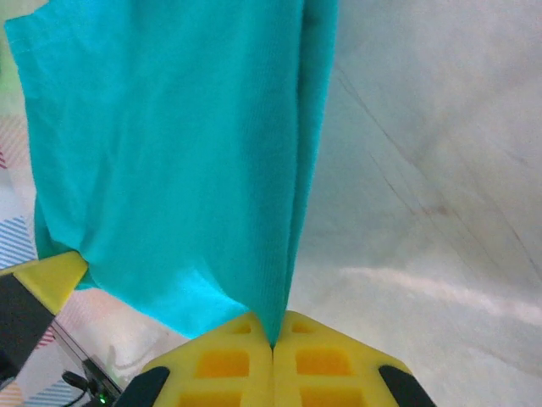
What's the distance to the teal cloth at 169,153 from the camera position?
15.8 centimetres
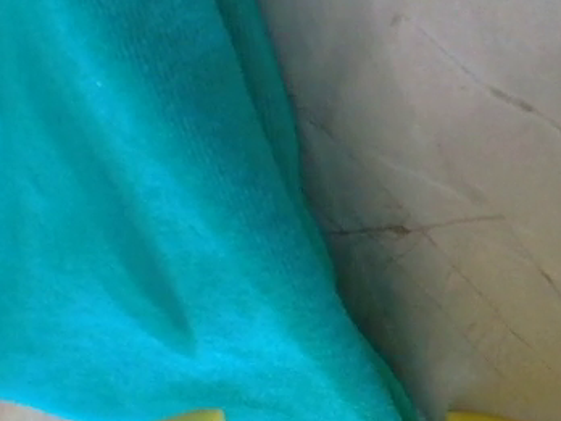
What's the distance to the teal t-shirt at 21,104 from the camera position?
10.0 centimetres
